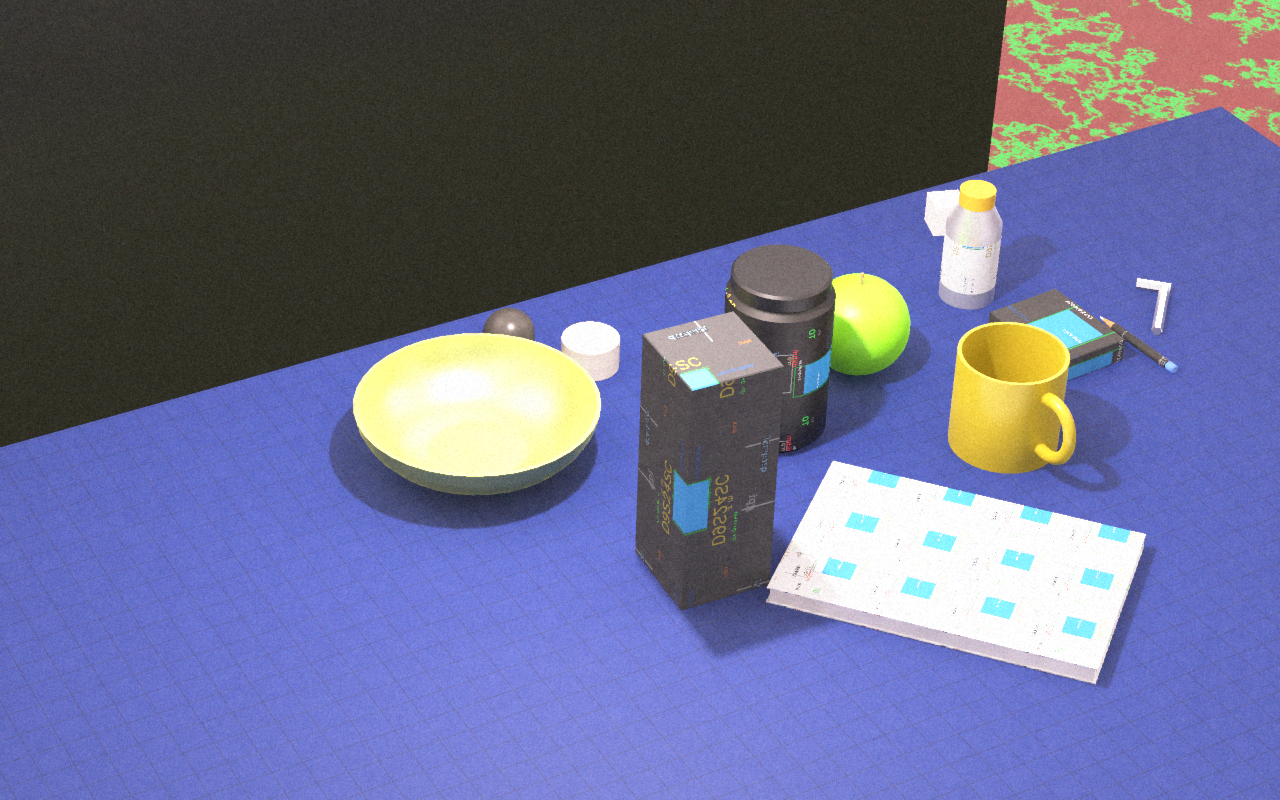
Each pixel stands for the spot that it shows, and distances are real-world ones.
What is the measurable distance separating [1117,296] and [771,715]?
627mm

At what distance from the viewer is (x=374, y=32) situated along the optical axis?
2.58 metres

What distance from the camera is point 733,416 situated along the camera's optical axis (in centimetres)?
194.9

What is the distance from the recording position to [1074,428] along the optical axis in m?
2.13

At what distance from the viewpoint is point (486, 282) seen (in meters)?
2.80

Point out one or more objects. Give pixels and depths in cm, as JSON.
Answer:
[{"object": "pen", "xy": [1142, 346], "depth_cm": 231.6}, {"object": "cylinder", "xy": [593, 348], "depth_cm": 225.4}]

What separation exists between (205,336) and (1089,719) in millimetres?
1053

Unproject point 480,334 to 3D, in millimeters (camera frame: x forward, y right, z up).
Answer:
(2227, -126, 52)

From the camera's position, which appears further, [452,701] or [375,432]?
[375,432]

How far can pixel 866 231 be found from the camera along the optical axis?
8.083ft

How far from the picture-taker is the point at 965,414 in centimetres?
216.9

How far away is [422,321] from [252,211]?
24.5 centimetres

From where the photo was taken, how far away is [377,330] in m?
2.76

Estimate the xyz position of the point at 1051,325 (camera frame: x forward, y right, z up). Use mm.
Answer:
(2311, 338, 61)

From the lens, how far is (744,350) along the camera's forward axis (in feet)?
6.43

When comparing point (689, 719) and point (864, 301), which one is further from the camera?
point (864, 301)

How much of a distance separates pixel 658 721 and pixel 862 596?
193 mm

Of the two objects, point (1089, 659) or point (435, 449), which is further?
point (435, 449)
